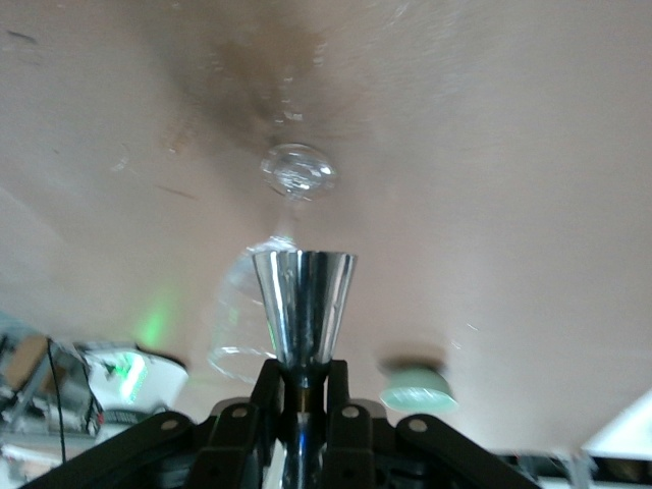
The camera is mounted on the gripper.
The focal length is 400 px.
Input: the camera and the spot at [627, 303] less than 20 cm apart? True or false?
Output: False.
Input: Identify whichever of the spot at [630, 222] and the spot at [325, 439] lies farther from the camera. Tell me briefly.
Output: Farther: the spot at [630, 222]
Input: how far apart the spot at [208, 38] and the spot at [329, 137]
Tell me briefly.
Output: I'd say 12.0 cm.
